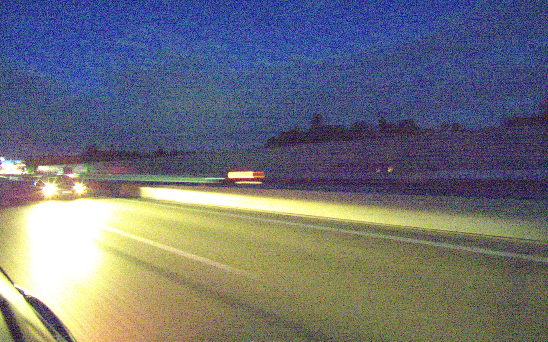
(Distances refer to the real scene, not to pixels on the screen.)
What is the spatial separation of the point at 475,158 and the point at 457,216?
19488 millimetres

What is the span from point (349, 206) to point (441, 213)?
232 centimetres

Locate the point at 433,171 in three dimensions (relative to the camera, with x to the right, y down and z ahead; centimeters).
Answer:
(1374, 11, 2391)

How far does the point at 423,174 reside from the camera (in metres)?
24.3

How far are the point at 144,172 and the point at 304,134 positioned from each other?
124 ft

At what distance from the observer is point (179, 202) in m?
14.3

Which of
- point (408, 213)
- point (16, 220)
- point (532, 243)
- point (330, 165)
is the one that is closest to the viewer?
point (532, 243)

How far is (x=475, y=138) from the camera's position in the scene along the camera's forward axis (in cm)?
2199

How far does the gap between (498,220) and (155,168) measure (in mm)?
59024

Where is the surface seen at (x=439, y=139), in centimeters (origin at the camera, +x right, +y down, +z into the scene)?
(1410, -247, 2362)

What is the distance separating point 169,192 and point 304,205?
28.8 feet

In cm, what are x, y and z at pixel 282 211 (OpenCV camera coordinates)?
(43, 138, 975)

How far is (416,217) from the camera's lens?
7018 mm

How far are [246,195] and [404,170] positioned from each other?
63.4 feet

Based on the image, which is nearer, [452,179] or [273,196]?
[273,196]

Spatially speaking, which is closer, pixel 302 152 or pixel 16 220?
pixel 16 220

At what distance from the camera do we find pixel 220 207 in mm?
12058

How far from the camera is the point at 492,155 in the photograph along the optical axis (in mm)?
21344

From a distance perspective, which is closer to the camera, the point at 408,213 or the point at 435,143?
the point at 408,213

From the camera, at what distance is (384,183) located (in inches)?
1047

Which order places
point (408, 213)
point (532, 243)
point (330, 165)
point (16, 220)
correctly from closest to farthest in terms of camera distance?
point (532, 243), point (408, 213), point (16, 220), point (330, 165)

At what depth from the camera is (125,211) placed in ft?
37.7

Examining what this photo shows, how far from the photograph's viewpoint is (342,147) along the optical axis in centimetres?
2955
